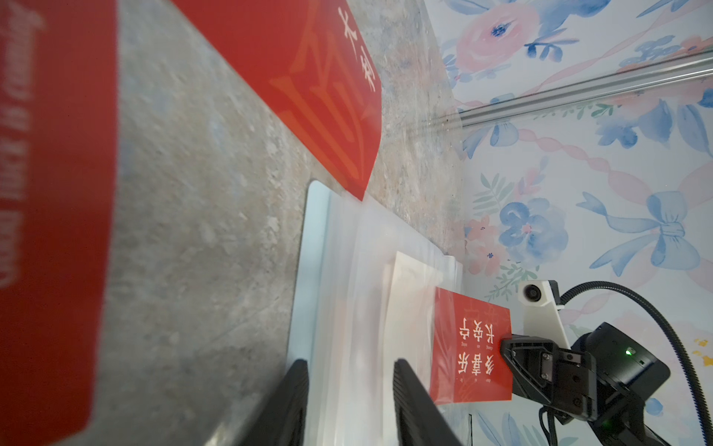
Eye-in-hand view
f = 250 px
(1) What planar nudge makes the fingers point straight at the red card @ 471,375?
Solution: 4.8 inches to the right, 6.0 inches down
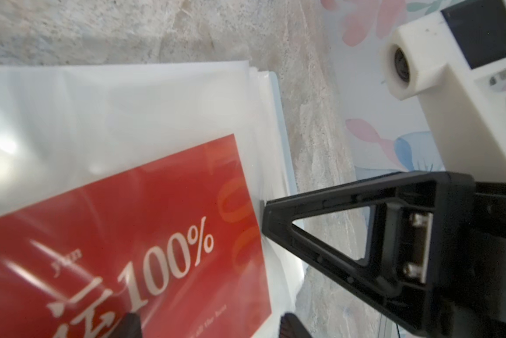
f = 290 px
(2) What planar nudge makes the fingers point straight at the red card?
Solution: 0.7 inches to the left, 0.7 inches up
